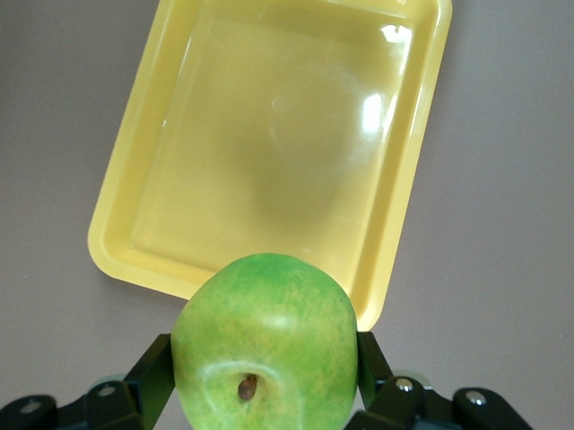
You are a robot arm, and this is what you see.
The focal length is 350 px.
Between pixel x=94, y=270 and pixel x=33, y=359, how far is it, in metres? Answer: ~0.102 metres
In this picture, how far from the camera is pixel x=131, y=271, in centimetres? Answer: ~29.7 centimetres
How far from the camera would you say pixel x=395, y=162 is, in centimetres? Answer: ~30.0 centimetres
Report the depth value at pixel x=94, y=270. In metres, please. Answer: ~0.332 metres
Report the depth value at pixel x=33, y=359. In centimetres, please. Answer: ~32.8 centimetres
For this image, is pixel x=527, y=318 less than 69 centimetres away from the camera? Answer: yes
